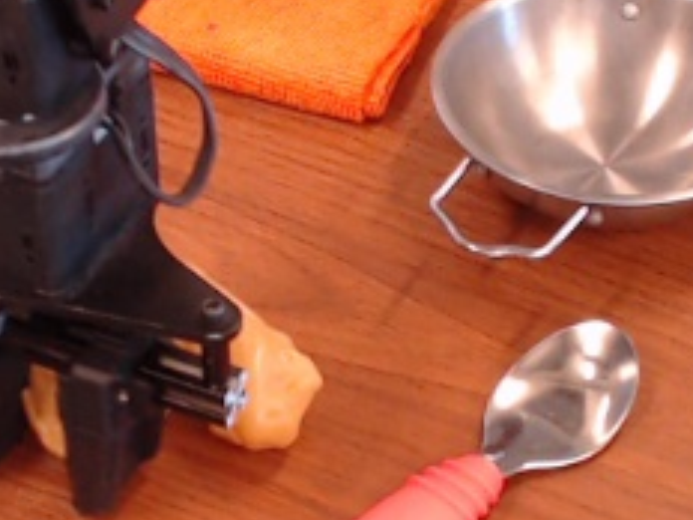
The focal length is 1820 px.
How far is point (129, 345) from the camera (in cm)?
39.5
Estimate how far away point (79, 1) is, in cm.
34.2
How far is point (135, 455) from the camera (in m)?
0.435
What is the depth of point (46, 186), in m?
0.369
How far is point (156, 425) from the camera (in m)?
0.433
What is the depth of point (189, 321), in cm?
38.5
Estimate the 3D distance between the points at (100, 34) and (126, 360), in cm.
7.7
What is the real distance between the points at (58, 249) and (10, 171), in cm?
2.1
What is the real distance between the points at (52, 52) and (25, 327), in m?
0.080
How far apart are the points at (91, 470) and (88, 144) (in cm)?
8.0
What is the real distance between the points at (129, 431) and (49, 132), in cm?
7.8
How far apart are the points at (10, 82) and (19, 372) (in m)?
0.110
